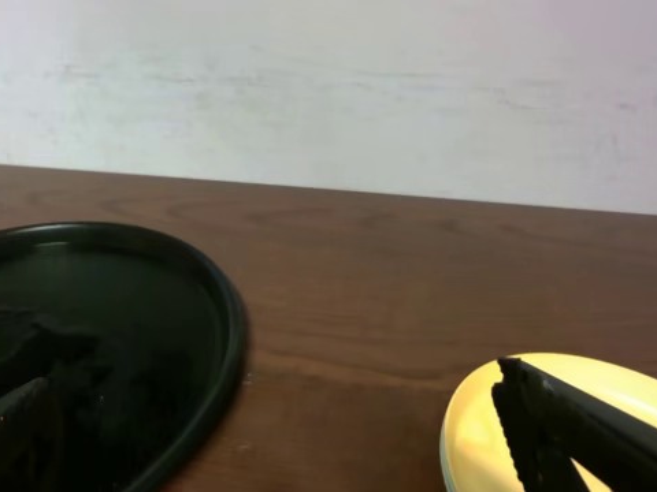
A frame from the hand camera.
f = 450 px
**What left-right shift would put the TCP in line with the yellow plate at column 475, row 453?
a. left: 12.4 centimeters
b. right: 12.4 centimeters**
b

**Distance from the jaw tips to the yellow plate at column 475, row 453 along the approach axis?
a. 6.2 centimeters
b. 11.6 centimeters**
b

